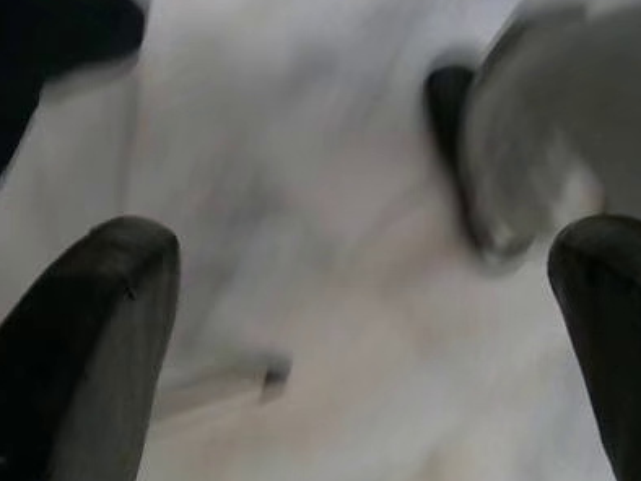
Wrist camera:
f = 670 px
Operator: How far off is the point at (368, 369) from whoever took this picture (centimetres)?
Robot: About 67.9 cm.
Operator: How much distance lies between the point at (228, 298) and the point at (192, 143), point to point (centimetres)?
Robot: Just about 16.1 cm.
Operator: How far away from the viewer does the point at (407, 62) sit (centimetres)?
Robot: 59.5 cm, roughly.
